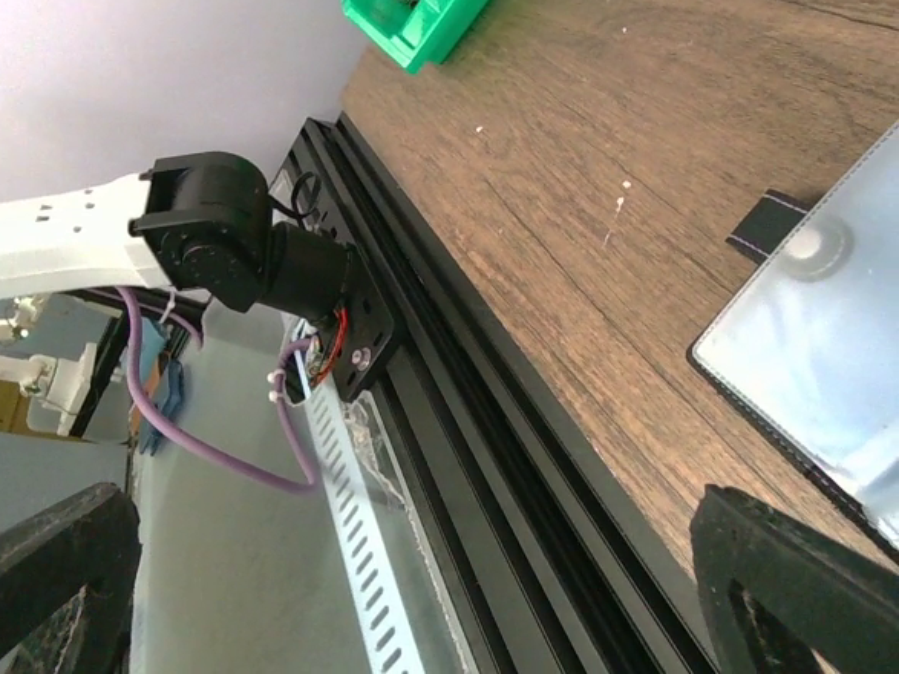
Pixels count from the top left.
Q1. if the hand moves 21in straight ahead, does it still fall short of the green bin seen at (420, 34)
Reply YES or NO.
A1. NO

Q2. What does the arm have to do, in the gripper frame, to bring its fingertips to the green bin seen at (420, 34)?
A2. 0.1in to the right; 2.7in up; 15.1in forward

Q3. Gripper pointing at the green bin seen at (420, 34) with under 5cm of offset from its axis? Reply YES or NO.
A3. NO

